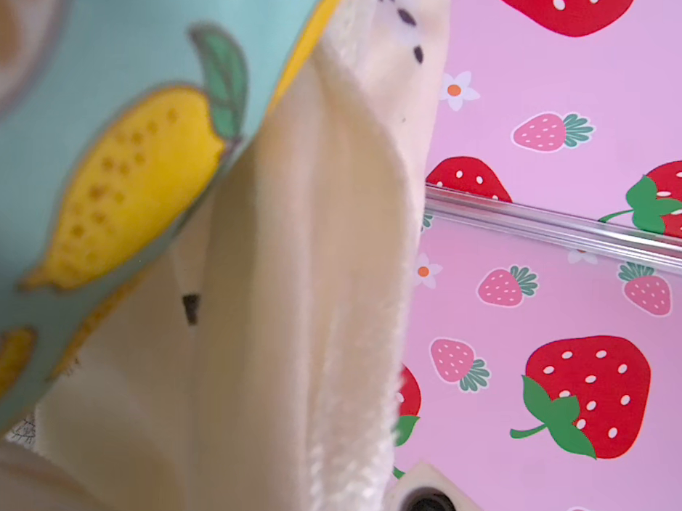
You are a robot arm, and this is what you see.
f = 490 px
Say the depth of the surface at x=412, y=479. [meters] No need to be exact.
That's 0.16 meters.
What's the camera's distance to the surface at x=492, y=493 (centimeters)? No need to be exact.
I'd estimate 66 centimeters.
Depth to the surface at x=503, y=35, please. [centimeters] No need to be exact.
Looks like 61 centimeters.
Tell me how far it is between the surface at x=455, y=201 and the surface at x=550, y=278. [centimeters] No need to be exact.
Estimated: 19 centimeters.
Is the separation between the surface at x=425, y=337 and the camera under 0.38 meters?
No.
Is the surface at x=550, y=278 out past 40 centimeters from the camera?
Yes.
